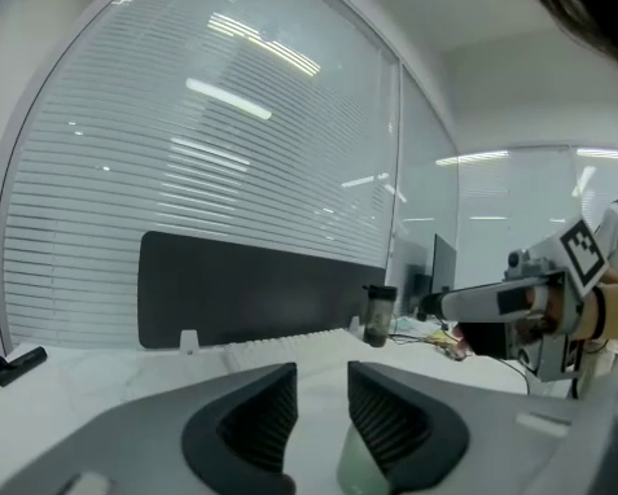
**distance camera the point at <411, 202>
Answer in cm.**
95.9 centimeters.

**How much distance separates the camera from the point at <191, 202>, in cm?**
39.2 centimeters.

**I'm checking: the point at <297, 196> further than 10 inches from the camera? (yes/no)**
Yes.

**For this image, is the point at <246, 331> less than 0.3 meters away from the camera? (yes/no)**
No.

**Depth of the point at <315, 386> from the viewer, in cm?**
31.3 centimeters.

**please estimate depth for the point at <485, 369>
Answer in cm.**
36.1 centimeters.

